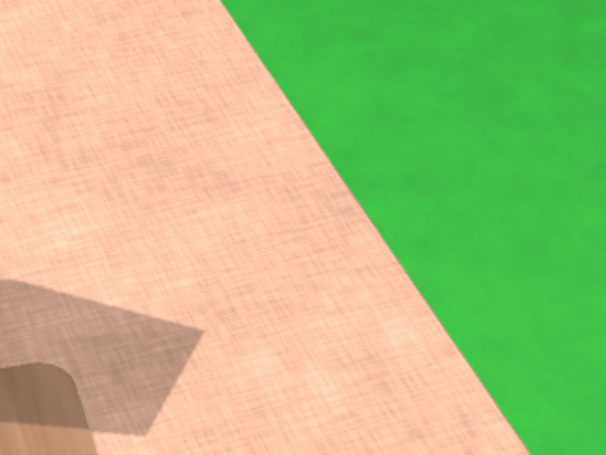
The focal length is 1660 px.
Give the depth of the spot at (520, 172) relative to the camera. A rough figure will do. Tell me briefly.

I'd say 2.0 meters.

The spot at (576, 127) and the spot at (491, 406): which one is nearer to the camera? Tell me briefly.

The spot at (491, 406).

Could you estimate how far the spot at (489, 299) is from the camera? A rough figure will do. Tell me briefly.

Depth: 1.8 meters.

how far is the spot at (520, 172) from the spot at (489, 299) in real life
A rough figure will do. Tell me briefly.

0.2 meters

